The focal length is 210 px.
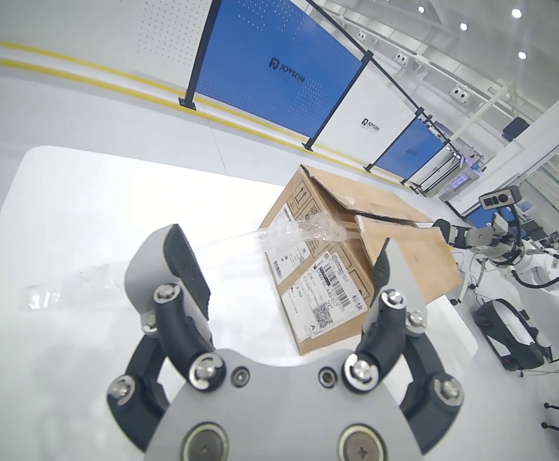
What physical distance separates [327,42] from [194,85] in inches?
48.69

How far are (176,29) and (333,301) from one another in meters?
2.135

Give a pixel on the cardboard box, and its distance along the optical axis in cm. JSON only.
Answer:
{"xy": [332, 262], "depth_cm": 26.0}

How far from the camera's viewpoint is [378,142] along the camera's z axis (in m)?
3.051

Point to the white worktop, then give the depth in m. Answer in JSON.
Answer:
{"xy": [79, 187], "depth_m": 0.286}

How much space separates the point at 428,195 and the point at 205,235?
5.560 metres

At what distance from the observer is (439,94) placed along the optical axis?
4.876m

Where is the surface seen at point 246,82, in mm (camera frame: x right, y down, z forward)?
(-350, -1367, 1874)

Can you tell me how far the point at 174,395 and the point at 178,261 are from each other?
206mm

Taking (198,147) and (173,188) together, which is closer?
(173,188)

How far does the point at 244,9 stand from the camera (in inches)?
56.81

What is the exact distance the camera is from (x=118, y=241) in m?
0.273

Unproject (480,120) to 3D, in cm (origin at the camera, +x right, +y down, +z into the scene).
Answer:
(474.5, -267.7, 466.5)

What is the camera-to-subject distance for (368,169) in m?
3.461

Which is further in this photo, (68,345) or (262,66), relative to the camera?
(262,66)

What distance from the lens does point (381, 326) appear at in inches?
2.92

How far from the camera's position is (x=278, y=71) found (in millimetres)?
1872

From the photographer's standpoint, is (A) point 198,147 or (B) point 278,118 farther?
(B) point 278,118

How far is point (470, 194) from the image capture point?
179.74 inches
